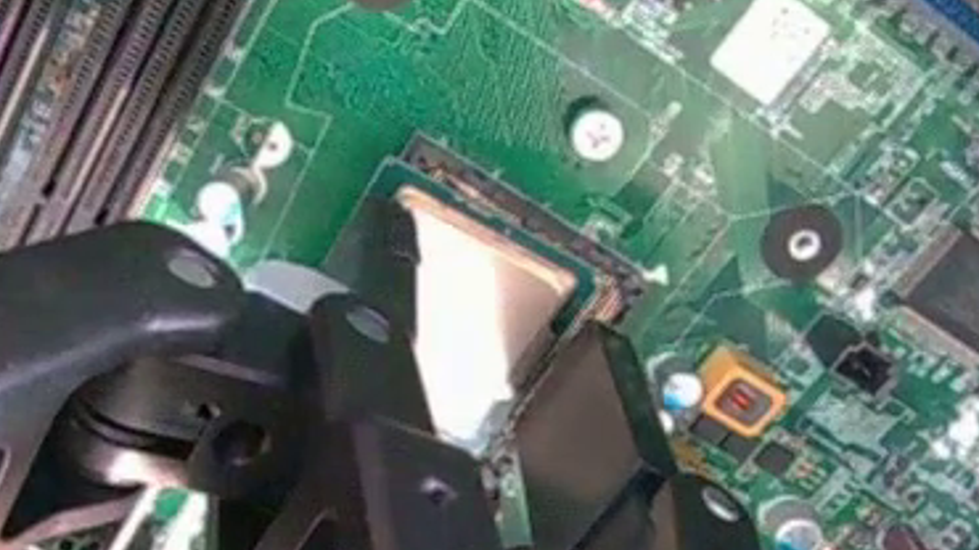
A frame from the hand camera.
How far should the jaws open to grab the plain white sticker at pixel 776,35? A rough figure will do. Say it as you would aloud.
one centimetre

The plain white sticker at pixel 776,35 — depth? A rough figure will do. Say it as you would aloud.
fourteen centimetres

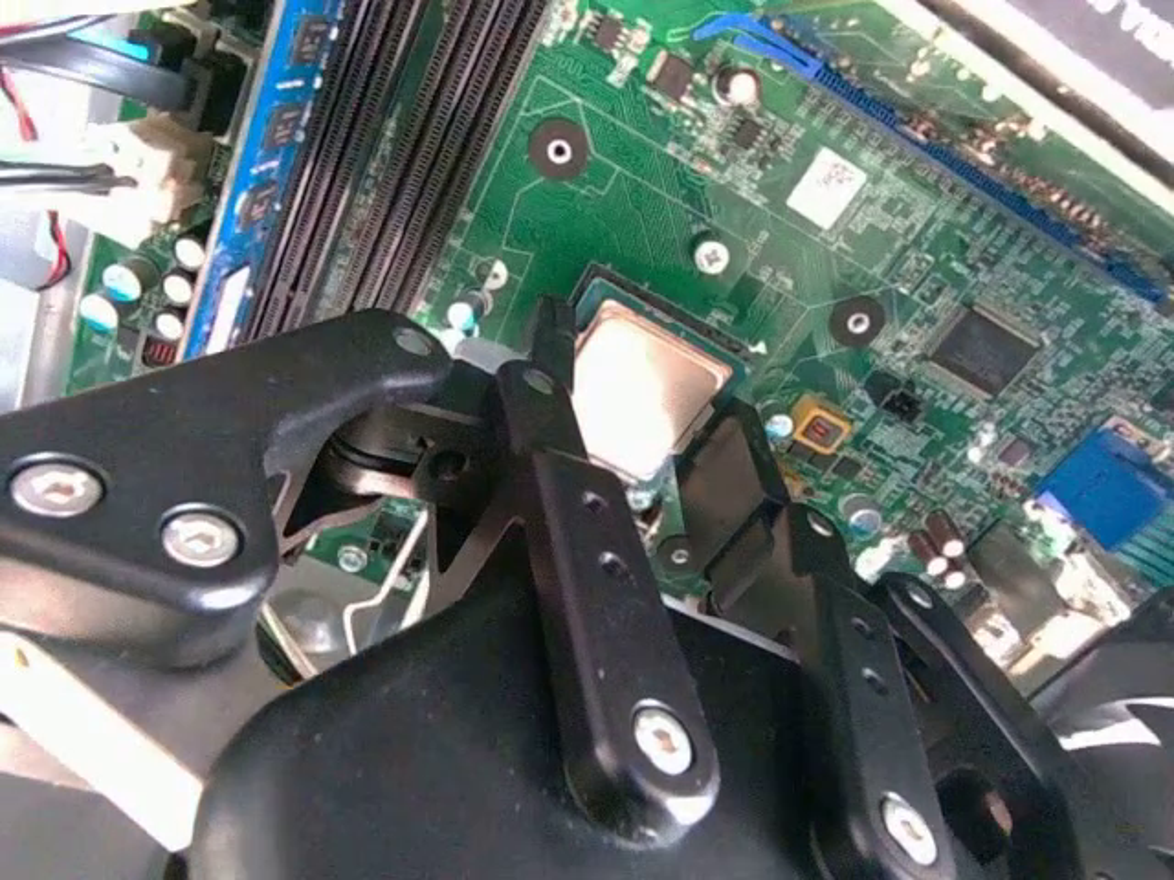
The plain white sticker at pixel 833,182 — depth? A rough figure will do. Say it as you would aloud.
fifteen centimetres

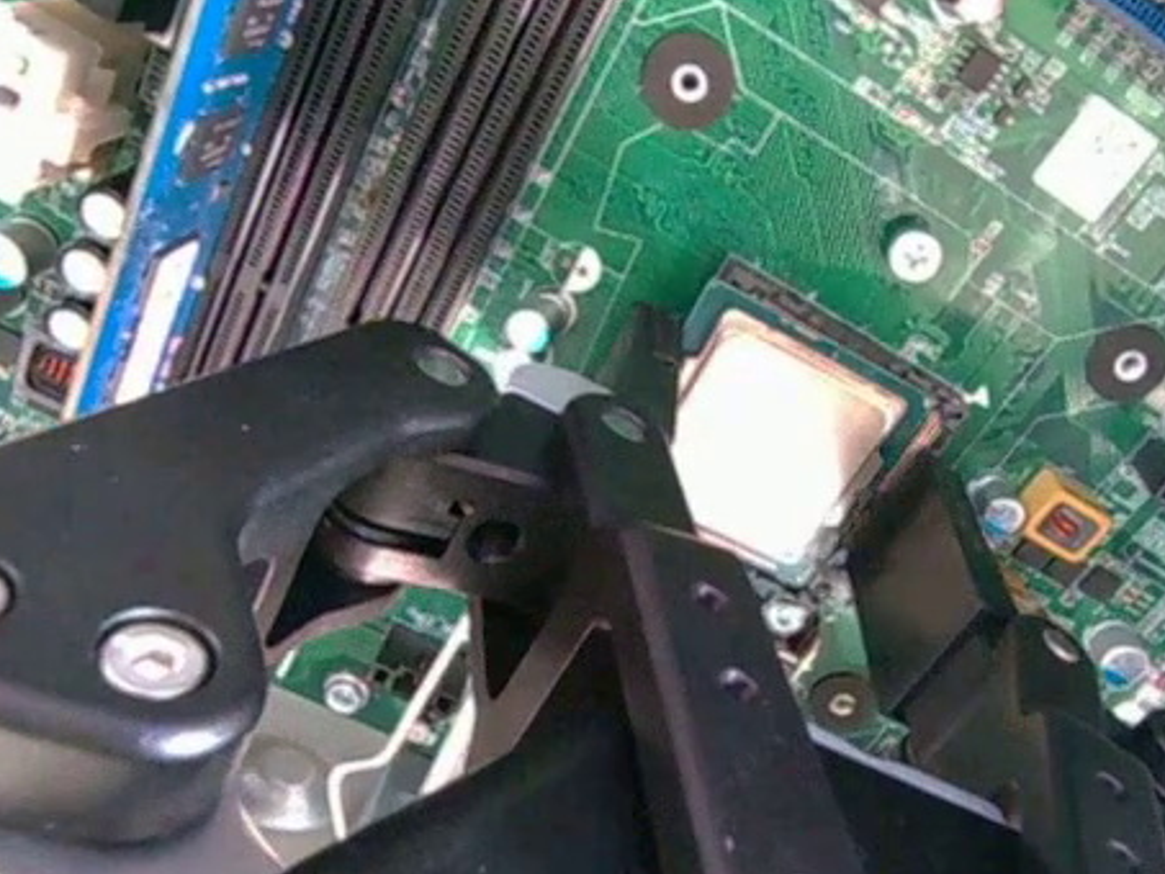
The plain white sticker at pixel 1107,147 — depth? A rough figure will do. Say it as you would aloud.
thirteen centimetres

